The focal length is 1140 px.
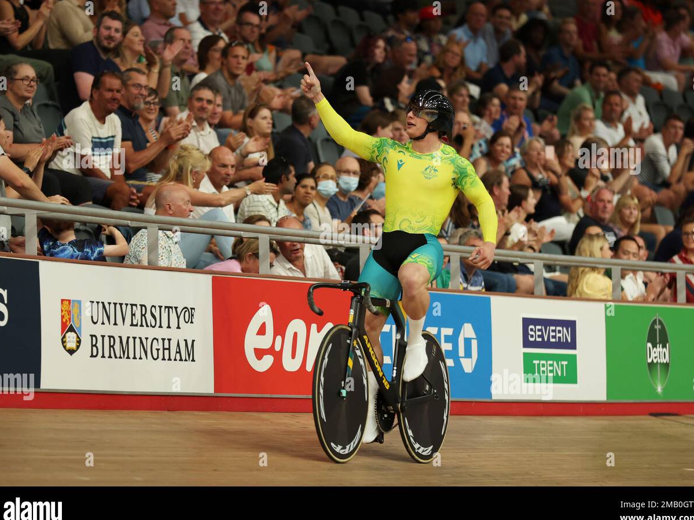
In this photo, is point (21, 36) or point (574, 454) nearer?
point (574, 454)

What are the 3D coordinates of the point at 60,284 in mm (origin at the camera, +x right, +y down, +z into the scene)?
(-1935, 168, 7721)

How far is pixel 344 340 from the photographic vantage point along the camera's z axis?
6429mm

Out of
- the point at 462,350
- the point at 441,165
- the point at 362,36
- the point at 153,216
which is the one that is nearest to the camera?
the point at 441,165

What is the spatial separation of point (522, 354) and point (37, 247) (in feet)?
15.0

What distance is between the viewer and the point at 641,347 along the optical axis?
1122 centimetres

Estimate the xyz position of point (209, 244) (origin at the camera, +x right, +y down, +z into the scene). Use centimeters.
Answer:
(-115, -13, 960)

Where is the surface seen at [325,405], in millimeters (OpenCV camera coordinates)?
(-118, 802, 6308)

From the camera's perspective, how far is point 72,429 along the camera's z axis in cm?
687

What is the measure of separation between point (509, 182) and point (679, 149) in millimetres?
4651

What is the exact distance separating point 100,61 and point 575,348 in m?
5.11

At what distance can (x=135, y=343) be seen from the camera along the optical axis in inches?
319

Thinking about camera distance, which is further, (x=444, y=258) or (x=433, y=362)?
(x=444, y=258)

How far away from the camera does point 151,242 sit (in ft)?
27.3

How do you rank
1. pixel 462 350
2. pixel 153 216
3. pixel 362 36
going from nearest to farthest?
pixel 153 216, pixel 462 350, pixel 362 36

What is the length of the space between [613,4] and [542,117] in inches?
152

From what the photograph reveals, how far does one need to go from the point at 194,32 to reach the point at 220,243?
12.2ft

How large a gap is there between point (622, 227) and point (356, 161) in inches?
135

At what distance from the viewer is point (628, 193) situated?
14.4 metres

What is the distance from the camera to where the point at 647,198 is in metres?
14.9

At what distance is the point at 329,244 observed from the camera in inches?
354

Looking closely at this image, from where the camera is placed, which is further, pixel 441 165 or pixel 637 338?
pixel 637 338

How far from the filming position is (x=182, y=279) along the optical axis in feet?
27.6
